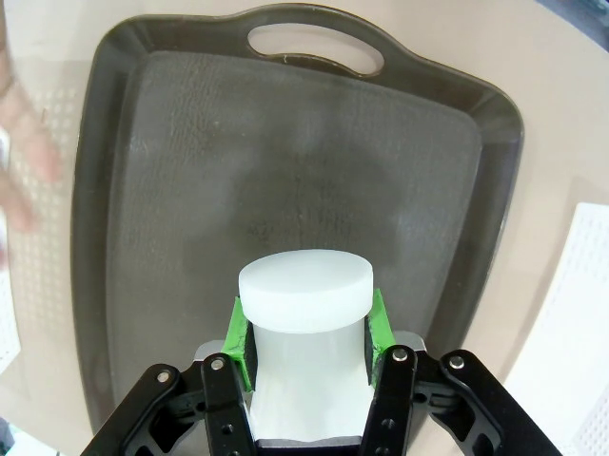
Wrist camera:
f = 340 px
- Determine the additional camera distance of point (39, 129) over point (146, 394).
- 4.7 inches
- What distance is point (464, 117) from the camera at?
- 8.1 inches
- How far is point (146, 394) located from point (464, 117)?
- 9.2 inches
- Would you say point (427, 240) sits under 20 inches away from the camera?
- yep
- Please report the distance between the lens and point (198, 199).
- 8.7 inches
- Compute the depth of point (51, 74) in camera coordinates.
- 7.7 inches
